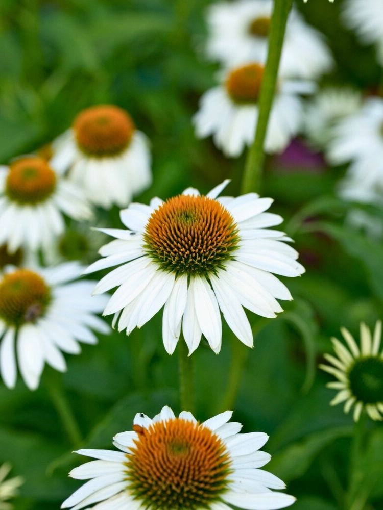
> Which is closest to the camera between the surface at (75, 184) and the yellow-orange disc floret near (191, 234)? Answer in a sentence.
Comparing how far the surface at (75, 184) and the yellow-orange disc floret near (191, 234) are from the camera, the nearer is the yellow-orange disc floret near (191, 234).
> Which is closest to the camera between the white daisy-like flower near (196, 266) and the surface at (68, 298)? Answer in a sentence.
Comparing how far the white daisy-like flower near (196, 266) and the surface at (68, 298) are from the camera, the nearer is the white daisy-like flower near (196, 266).
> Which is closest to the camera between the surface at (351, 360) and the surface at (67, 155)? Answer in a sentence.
Comparing how far the surface at (351, 360) and the surface at (67, 155) are from the camera, the nearer is the surface at (351, 360).
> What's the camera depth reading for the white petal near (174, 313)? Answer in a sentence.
Along the camera's viewing axis, the white petal near (174, 313) is 35.8cm out.
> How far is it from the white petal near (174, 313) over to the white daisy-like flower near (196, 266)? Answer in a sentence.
The segment joining the white petal near (174, 313) and the white daisy-like flower near (196, 266) has a length of 2.6cm.
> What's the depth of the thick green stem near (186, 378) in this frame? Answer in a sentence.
Along the camera's viewing axis, the thick green stem near (186, 378) is 39.0cm out.
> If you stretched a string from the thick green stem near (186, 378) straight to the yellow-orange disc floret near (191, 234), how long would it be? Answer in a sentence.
The distance of the thick green stem near (186, 378) from the yellow-orange disc floret near (191, 234) is about 5.7cm.
